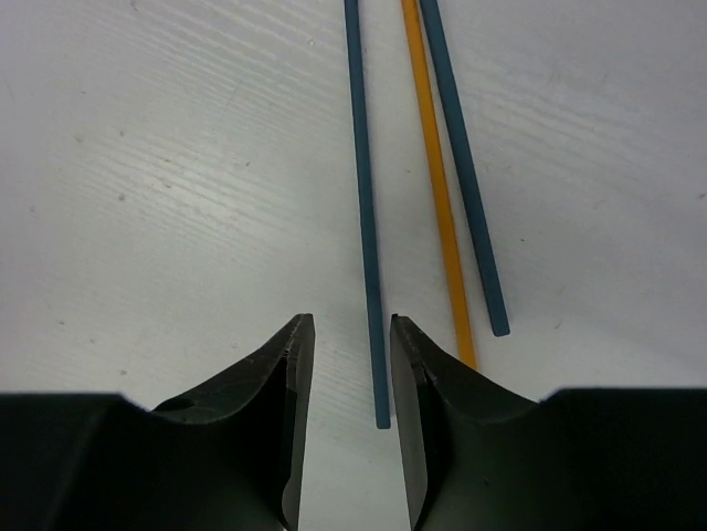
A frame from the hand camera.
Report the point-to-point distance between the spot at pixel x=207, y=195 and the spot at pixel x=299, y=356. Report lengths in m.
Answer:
0.073 meters
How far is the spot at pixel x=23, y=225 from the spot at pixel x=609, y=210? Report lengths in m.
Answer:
0.227 meters
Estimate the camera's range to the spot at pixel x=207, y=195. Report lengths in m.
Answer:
0.164 meters
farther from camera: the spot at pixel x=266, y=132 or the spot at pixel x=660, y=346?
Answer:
the spot at pixel x=660, y=346
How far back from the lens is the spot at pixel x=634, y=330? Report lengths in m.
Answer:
0.175 meters
